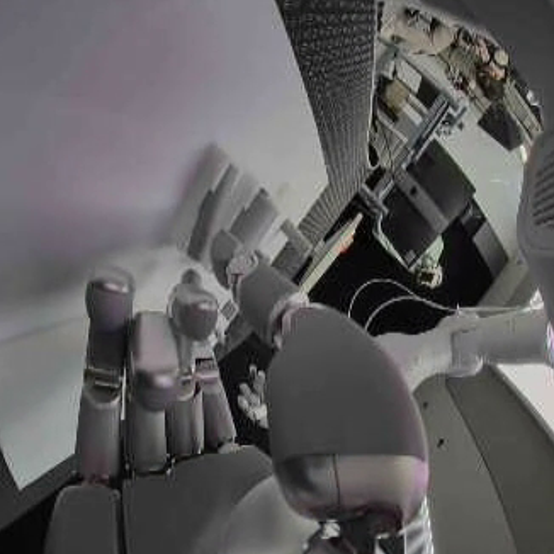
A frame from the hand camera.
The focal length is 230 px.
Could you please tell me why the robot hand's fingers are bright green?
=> The robot hand's fingers are actually grey, not bright green.
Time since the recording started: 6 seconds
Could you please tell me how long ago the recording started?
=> The recording started 6 seconds ago.
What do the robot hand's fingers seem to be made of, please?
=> Hard plastic or metal
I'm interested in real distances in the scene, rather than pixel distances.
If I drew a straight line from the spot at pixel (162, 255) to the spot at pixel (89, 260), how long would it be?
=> They're about 5.2 centimetres apart.
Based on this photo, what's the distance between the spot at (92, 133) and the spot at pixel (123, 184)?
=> Around 2.7 centimetres, point to point.
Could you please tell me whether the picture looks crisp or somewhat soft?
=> Somewhat soft and blurry
